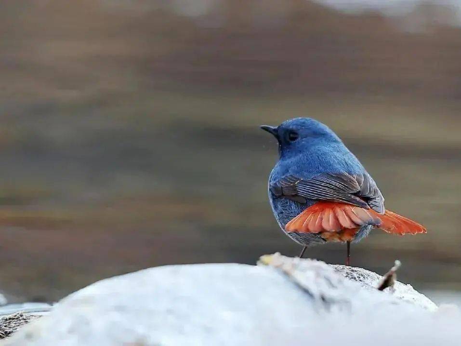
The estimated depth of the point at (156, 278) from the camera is 0.362 meters.
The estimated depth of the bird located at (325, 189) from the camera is 0.506 meters.
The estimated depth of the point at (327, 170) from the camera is 0.523 meters.
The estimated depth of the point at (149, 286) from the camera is 0.358 meters.
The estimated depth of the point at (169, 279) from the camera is 0.360 meters.
